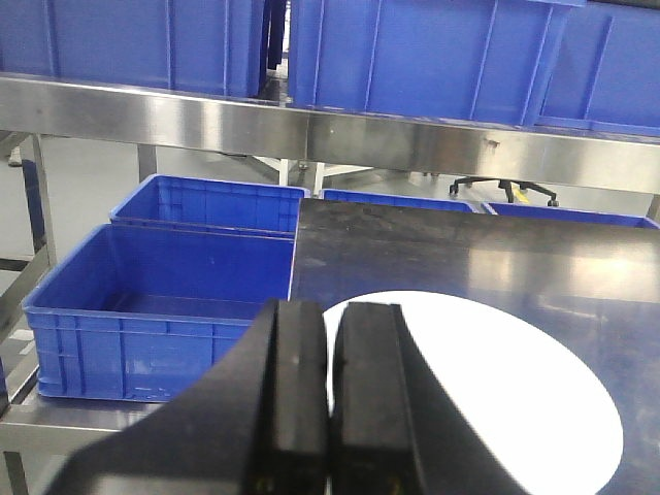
Which sits closer to the camera, the steel table @ (578, 268) or the spot at (434, 356), in this frame?
the spot at (434, 356)
Range to the spot at (512, 44) in inches?
23.6 inches
What's the extra depth of the spot at (104, 258) beyond the spot at (390, 23) in inches?
21.7 inches
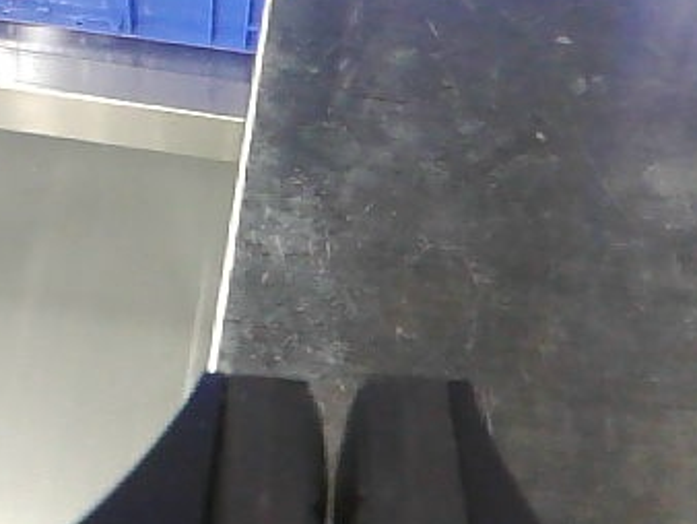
Which sits closer to the camera, the spot at (613, 440) or the spot at (524, 54), in this frame?
the spot at (613, 440)
Range to the spot at (615, 219) in inches?
11.6 inches
What's the extra depth of the spot at (67, 219) beyond the spot at (658, 376) in inches?
38.6 inches
